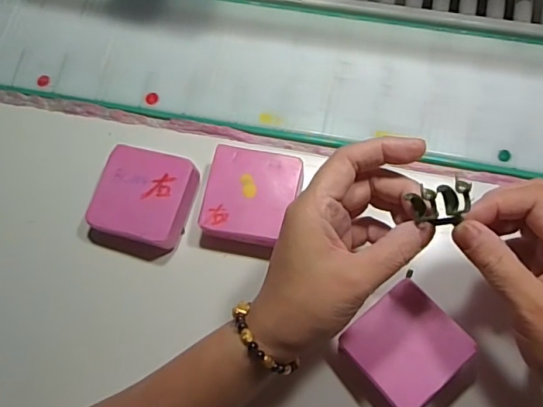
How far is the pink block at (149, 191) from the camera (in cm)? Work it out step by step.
Endpoints: (97, 181), (190, 210)
Real size ≈ 7.4 cm
Size in pixels = √((190 - 97)² + (210 - 181)²) = 97 px
Focal length ≈ 480 px
Depth = focal length · real size / size in pixels = 480 · 7.4 / 97 = 36.6 cm
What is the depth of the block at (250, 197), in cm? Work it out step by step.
Endpoints: (260, 150), (240, 244)
Real size ≈ 7.3 cm
Size in pixels = √((260 - 240)² + (244 - 150)²) = 96 px
Depth = focal length · real size / size in pixels = 480 · 7.3 / 96 = 36.5 cm
